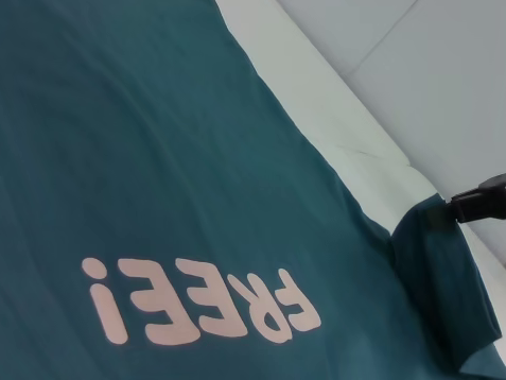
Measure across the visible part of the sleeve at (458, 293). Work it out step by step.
True size ≈ 5.9 cm
Edge pixels: (421, 313), (482, 282)
Apparent size = √((482 - 421)² + (313 - 282)²) = 68 px
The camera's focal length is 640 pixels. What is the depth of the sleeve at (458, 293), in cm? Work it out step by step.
Depth = focal length × true size / apparent size = 640 × 5.9 / 68 = 55.5 cm
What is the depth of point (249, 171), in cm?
52.3
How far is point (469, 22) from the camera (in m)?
0.925
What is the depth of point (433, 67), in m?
0.951
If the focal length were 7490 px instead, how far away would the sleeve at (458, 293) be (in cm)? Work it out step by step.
Depth = focal length × true size / apparent size = 7490 × 5.9 / 68 = 649.9 cm
